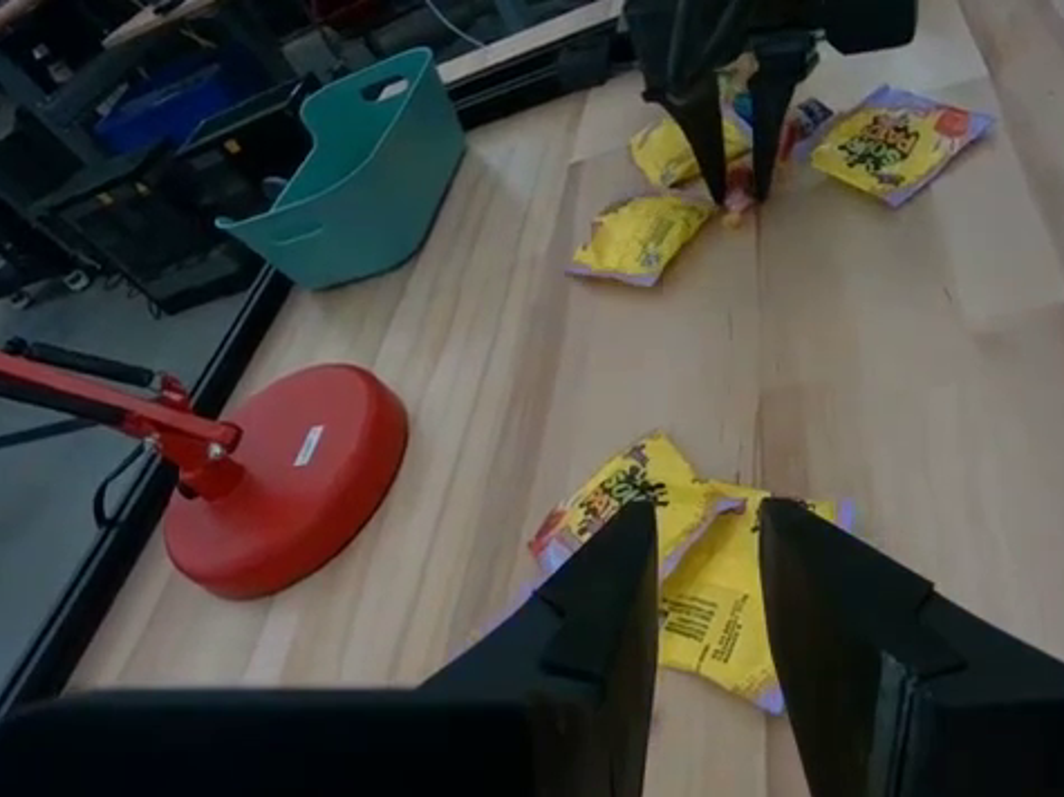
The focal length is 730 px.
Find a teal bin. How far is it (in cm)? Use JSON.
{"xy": [346, 224], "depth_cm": 50.6}
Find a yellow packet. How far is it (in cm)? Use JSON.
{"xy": [644, 227], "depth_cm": 42.6}
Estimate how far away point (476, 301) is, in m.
0.47
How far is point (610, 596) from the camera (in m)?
0.07
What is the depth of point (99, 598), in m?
0.42
